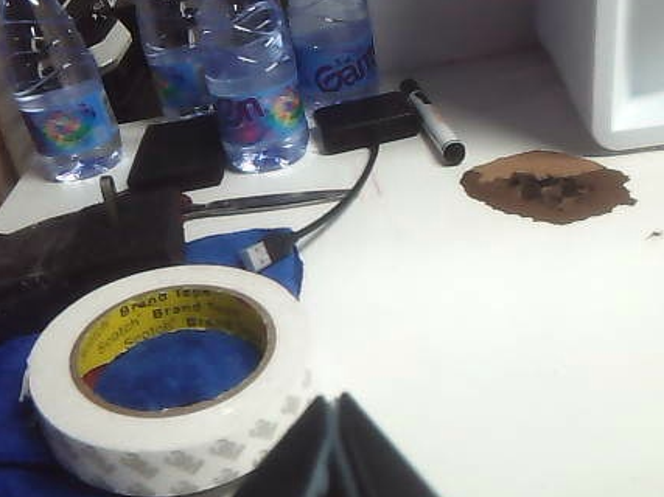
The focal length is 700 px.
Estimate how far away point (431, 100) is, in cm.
57.4
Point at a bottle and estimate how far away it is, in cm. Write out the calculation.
Location: (53, 73)
Endpoints: (10, 81), (89, 52)
Size in pixels = √((89 - 10)² + (81 - 52)²) = 84 px
True size ≈ 6.4 cm
Distance from the camera = focal length · true size / size in pixels = 700 · 6.4 / 84 = 53.3 cm
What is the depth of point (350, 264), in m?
0.406
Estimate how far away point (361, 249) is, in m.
0.417
